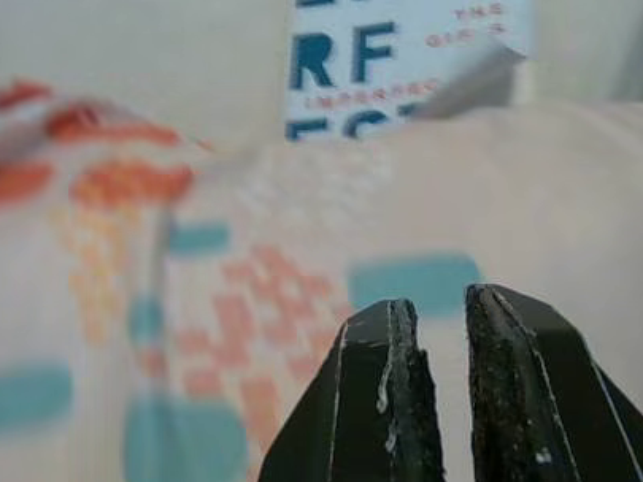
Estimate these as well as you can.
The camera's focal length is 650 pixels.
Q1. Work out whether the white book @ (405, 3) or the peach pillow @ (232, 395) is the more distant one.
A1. the white book

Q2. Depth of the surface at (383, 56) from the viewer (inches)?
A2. around 13.8 in

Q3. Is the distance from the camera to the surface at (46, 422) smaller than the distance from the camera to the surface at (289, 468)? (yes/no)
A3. no

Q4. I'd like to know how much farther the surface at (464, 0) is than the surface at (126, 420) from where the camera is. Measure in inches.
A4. around 7.4 in

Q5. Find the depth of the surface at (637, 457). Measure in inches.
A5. around 2.5 in

